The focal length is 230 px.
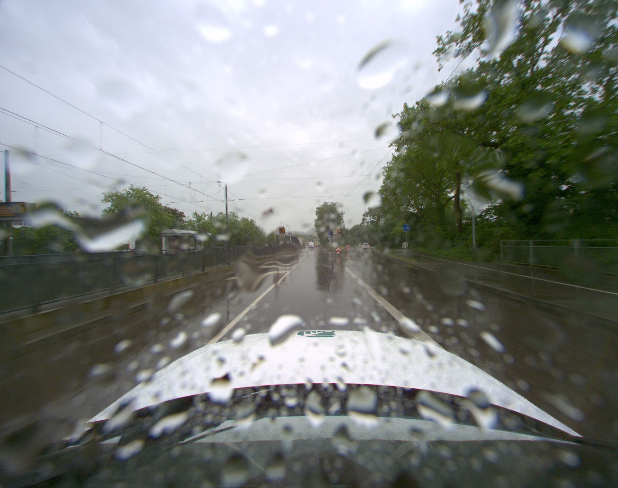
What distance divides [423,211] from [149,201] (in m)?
42.7

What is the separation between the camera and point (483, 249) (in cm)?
1618

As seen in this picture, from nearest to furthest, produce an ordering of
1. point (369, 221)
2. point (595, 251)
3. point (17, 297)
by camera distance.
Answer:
point (17, 297) → point (595, 251) → point (369, 221)

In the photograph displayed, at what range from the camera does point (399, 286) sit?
27.0 feet

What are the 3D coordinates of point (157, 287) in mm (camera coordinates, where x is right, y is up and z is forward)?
(-4503, -1292, 6663)

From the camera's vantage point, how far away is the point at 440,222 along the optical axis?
24147mm

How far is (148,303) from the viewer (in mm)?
5740

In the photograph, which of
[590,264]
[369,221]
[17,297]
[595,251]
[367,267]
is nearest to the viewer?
[17,297]

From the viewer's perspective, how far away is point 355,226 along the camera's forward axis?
29.0 metres

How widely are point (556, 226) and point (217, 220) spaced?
76.0 metres

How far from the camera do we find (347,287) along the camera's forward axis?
28.9 m

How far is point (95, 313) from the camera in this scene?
4.71m

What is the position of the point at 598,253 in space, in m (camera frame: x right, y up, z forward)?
(10.49, -0.41, 8.51)

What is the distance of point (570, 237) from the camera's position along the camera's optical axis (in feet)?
33.3

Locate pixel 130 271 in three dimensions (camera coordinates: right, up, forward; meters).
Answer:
(-4.68, -0.72, 5.92)

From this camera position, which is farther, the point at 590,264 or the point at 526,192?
the point at 526,192

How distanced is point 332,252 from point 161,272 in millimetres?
23563

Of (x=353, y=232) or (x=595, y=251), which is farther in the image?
(x=353, y=232)

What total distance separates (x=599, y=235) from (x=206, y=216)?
79552mm

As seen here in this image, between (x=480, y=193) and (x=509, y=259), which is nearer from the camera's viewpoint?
(x=509, y=259)

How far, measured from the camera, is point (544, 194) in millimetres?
11689

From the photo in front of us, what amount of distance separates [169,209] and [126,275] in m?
66.4

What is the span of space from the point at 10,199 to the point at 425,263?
129ft
